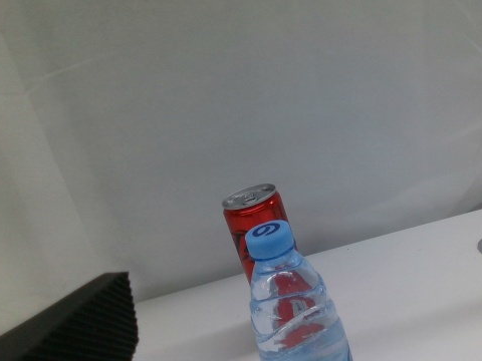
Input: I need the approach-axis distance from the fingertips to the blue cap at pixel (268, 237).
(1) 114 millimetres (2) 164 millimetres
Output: (2) 164 millimetres
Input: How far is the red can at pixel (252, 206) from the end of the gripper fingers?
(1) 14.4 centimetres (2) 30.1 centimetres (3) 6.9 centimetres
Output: (2) 30.1 centimetres
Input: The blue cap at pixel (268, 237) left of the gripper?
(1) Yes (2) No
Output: (1) Yes
